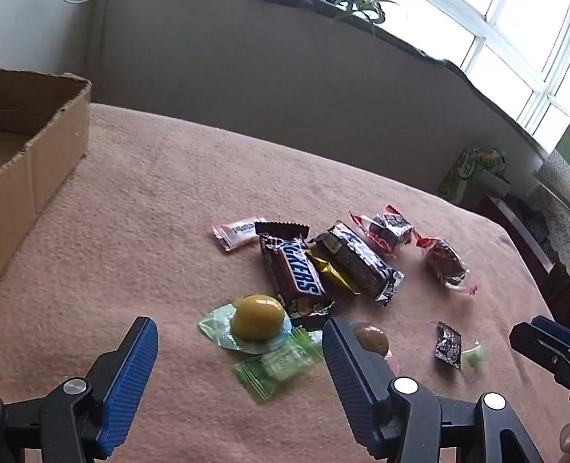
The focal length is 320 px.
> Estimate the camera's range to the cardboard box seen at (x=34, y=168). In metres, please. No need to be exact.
0.14 m
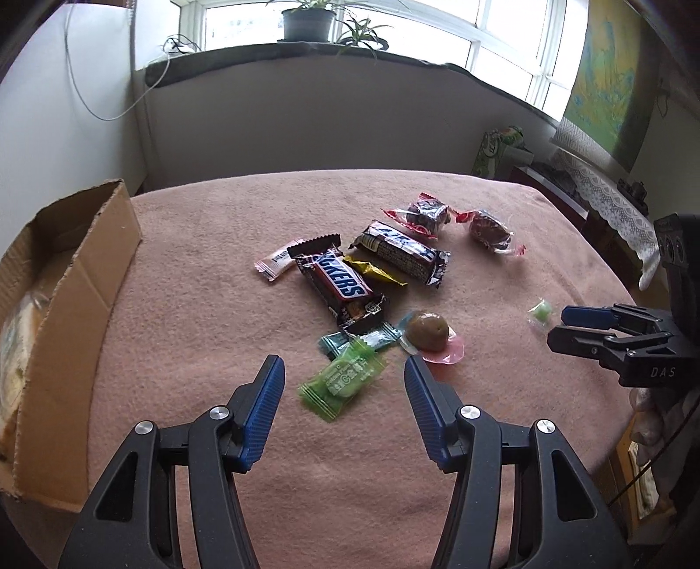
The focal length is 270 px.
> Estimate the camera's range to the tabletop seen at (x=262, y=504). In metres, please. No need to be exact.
0.09 m
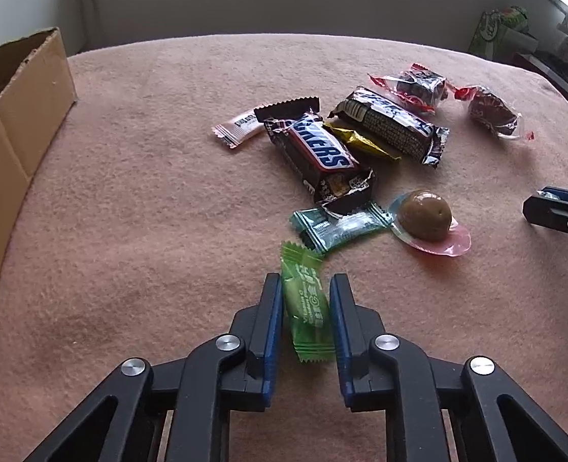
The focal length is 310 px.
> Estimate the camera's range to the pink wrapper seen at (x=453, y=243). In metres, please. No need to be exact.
0.14 m
